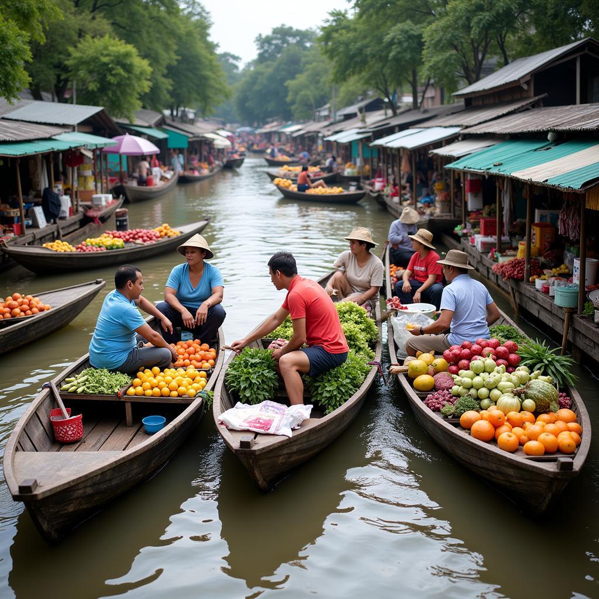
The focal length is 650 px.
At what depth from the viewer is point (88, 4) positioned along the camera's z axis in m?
28.4

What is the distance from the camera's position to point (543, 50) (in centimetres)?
2036

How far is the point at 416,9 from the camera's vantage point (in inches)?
1059

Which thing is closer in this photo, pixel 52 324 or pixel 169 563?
pixel 169 563

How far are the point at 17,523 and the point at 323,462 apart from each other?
8.28ft

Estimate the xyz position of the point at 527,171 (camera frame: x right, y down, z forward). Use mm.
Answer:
(2957, -1666, 8477)

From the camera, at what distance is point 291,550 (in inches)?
184

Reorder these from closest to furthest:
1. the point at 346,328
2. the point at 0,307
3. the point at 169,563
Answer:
the point at 169,563 < the point at 346,328 < the point at 0,307

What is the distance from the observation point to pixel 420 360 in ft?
21.0

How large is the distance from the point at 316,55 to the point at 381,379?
69.6 metres

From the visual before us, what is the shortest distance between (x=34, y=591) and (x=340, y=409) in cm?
266

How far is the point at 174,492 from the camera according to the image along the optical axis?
17.7ft

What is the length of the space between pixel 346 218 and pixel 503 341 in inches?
599

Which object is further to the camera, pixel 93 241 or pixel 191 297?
pixel 93 241

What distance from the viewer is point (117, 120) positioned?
96.1 ft

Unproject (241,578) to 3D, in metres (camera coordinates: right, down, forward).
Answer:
(-0.39, 1.87, 4.38)

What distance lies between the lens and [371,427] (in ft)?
21.4

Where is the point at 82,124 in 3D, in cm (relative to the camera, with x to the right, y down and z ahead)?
(-765, -619, 2306)

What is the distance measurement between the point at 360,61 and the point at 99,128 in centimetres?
1193

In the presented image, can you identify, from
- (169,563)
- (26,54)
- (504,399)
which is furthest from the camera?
(26,54)

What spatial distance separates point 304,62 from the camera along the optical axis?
78688 mm

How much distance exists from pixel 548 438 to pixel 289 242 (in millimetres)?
13072

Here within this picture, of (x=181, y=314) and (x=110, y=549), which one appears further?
(x=181, y=314)
